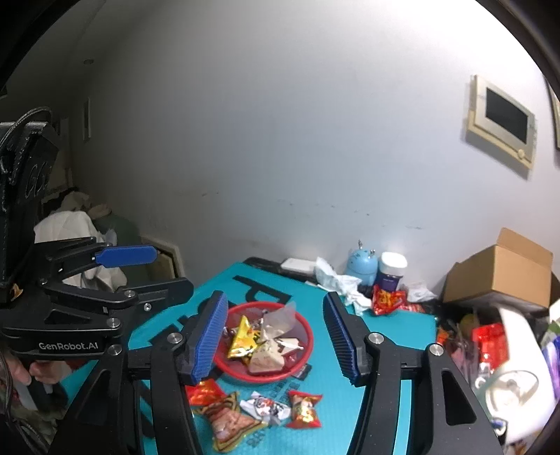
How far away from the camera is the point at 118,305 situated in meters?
0.086

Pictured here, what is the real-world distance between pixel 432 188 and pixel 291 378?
504mm

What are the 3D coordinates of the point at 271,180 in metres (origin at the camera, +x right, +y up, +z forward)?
(-0.012, 0.167, 0.597)

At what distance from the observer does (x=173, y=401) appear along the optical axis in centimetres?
4.4

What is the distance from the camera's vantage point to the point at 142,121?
77.7 cm

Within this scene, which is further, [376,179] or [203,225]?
[203,225]

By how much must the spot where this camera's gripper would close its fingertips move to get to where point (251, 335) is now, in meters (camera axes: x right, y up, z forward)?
(-0.041, -0.122, 0.200)

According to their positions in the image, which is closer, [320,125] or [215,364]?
[215,364]

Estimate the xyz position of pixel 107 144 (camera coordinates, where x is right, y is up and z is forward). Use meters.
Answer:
(-1.154, 0.645, 1.033)

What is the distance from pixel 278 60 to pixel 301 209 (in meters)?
0.435

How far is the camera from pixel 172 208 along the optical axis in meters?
0.864

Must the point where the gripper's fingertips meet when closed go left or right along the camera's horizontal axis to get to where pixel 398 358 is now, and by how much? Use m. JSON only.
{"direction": "right", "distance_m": 0.044}

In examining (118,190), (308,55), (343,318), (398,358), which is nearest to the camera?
(398,358)

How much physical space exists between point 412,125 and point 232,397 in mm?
631

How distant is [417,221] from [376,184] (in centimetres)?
13.8

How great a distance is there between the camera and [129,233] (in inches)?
41.66

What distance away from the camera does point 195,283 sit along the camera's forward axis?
993 mm

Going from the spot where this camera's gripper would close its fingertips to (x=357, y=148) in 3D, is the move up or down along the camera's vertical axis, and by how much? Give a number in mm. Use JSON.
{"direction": "up", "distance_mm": 252}

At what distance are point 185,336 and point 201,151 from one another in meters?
0.727

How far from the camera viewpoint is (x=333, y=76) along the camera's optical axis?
1.326 feet

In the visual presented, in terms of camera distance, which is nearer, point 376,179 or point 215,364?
point 215,364

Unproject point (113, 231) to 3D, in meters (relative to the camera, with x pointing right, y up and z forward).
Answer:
(-0.920, 0.044, 0.967)

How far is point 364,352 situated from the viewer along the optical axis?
69 mm

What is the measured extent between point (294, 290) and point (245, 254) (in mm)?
272

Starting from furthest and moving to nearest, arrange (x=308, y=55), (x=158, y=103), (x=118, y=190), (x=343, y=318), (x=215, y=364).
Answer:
(x=118, y=190) → (x=158, y=103) → (x=308, y=55) → (x=215, y=364) → (x=343, y=318)

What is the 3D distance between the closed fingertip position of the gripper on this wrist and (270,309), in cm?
30.0

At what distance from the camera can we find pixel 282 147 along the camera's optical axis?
0.543 meters
